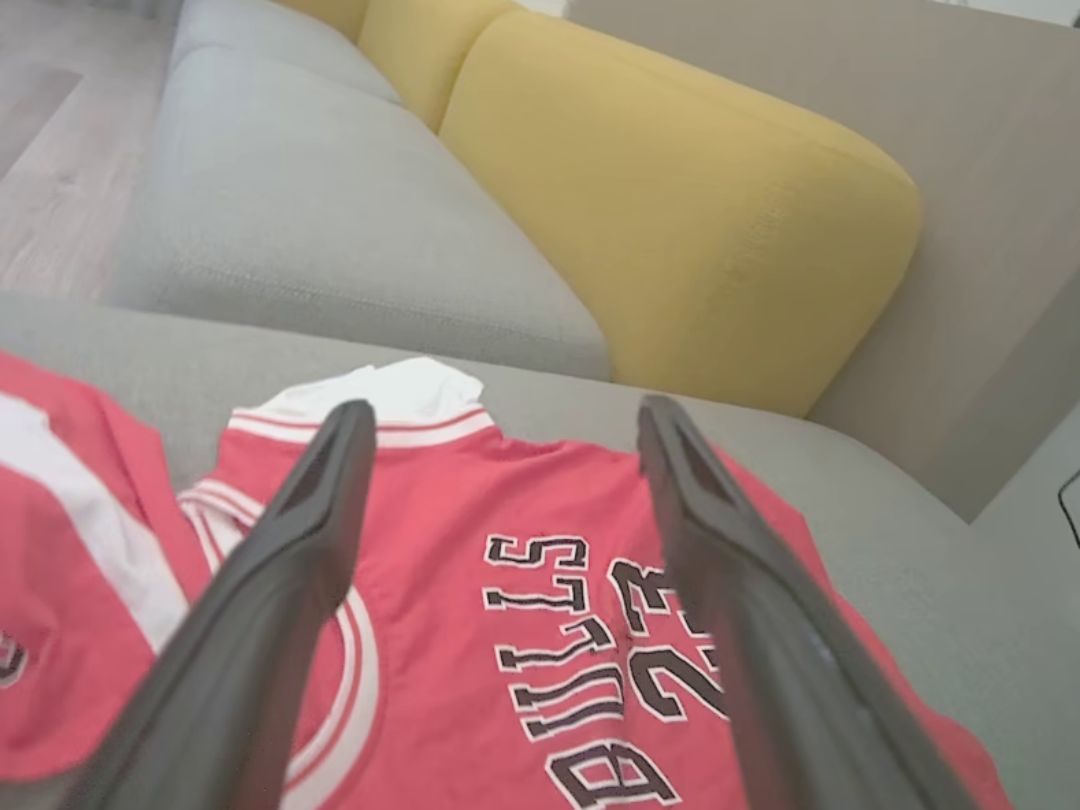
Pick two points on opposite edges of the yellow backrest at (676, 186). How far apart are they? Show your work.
Physical size ≈ 41.2 cm
Edge pixels: (611, 355), (718, 78)
Size in the image = √((718 - 611)² + (355 - 78)²) = 297 px
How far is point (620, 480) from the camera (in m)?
0.447
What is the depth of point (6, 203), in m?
1.213
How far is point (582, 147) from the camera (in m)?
1.071
